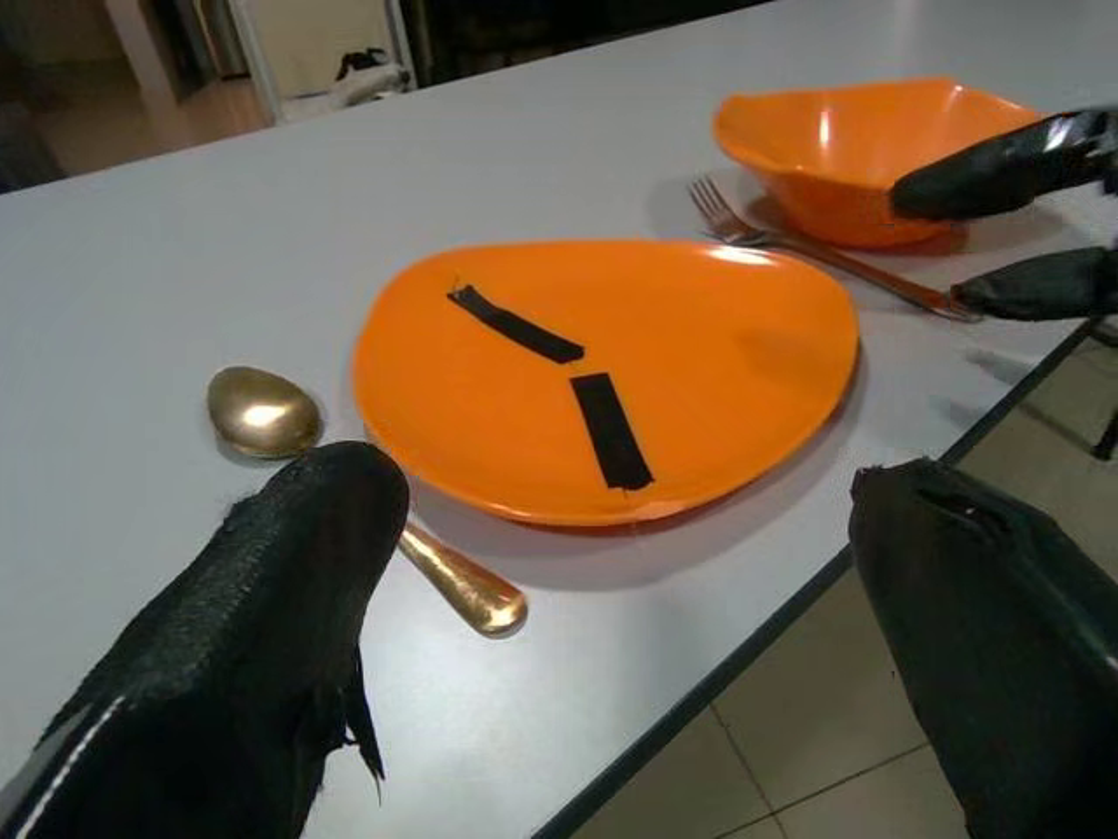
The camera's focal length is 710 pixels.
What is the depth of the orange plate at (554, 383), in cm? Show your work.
Real span ≈ 20.5 cm
Endpoints: (355, 383), (846, 383)
Span in the image = 846 − 355 = 491 px
Depth = focal length × real span ÷ span in the image = 710 × 20.5 ÷ 491 = 29.6 cm
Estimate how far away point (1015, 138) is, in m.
0.23
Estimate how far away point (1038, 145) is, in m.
0.23
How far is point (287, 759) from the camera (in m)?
0.07
